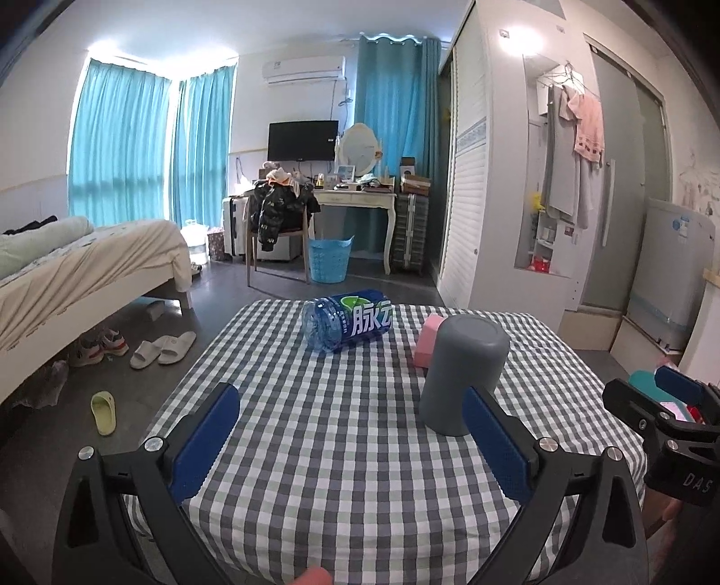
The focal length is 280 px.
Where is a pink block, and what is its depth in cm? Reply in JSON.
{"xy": [426, 342], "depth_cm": 31.3}
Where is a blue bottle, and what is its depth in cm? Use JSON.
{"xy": [336, 321], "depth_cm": 33.4}
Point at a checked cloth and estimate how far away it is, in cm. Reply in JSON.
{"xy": [328, 472], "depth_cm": 19.8}
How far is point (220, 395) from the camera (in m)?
0.09
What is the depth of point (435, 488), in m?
0.18
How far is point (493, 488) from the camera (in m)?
0.17
